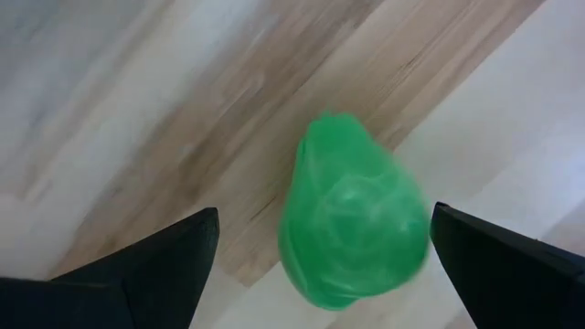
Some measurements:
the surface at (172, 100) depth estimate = 10cm
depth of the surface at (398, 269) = 9cm
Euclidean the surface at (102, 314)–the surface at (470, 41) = 13cm
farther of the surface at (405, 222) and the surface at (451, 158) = the surface at (451, 158)
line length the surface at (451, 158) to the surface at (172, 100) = 11cm
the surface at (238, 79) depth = 10cm
